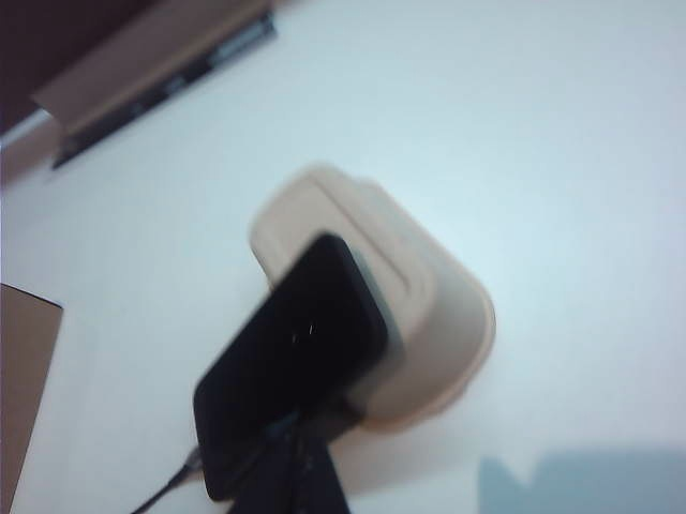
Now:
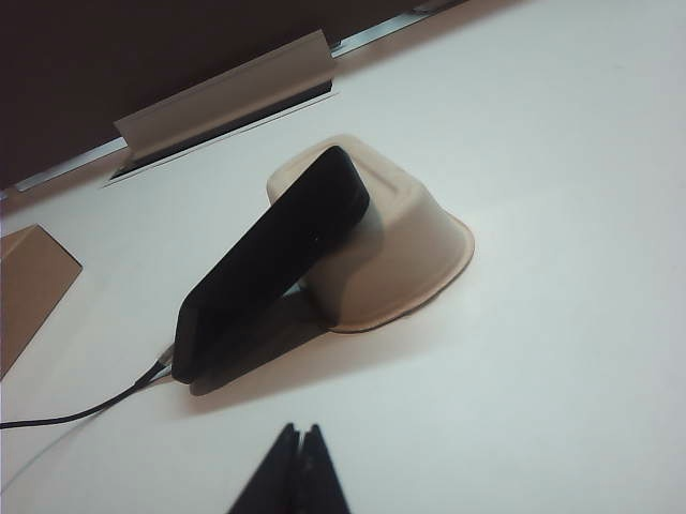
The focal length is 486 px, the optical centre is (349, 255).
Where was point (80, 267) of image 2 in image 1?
[60, 308]
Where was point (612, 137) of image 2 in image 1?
[635, 152]
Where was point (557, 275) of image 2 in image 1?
[594, 368]
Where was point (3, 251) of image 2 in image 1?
out of view
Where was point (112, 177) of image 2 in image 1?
[54, 165]
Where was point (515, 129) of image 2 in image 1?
[516, 126]
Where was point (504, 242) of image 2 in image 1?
[528, 312]
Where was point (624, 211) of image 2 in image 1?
[659, 276]
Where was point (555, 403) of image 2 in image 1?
out of view
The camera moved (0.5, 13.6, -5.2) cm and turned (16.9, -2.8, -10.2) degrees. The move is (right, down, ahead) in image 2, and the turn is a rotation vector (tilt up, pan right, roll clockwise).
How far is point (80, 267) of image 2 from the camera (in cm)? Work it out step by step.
Match in image 1: (60, 308)
Lens distortion: small
Corrected for the turn = (60, 308) rotated by (-16.9, 2.8, 10.2) degrees = (57, 404)
Shift in y = 404 - 267 = 137 px
Pixels from centre = 404 - 255 = 149 px
Depth = (focal length * move down - pixels from centre * move ahead) / shift = (486 * 13.6 - 149 * (-5.2)) / 137 = (6609.6 - (-774.8)) / 137 = 7384.4 / 137 = 53.9 cm
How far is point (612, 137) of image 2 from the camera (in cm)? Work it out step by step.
Match in image 1: (635, 152)
Lens distortion: small
Corrected for the turn = (635, 152) rotated by (-16.9, 2.8, 10.2) degrees = (668, 351)
Shift in y = 351 - 137 = 214 px
Pixels from centre = 351 - 255 = 96 px
Depth = (focal length * move down - pixels from centre * move ahead) / shift = (486 * 13.6 - 96 * (-5.2)) / 214 = (6609.6 - (-499.2)) / 214 = 7108.8 / 214 = 33.2 cm
